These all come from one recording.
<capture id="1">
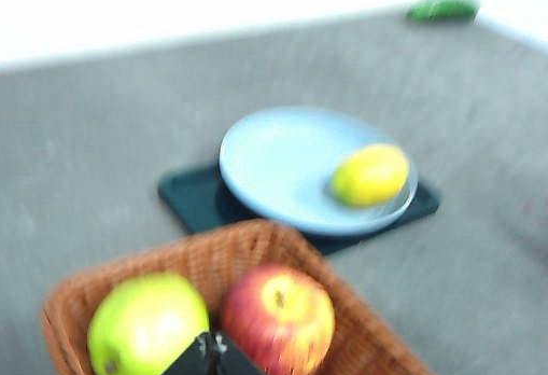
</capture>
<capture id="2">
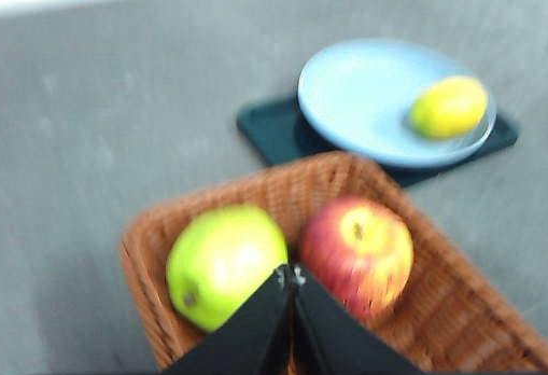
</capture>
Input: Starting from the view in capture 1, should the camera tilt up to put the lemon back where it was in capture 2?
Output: no
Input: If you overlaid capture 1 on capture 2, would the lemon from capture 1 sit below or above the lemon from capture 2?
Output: below
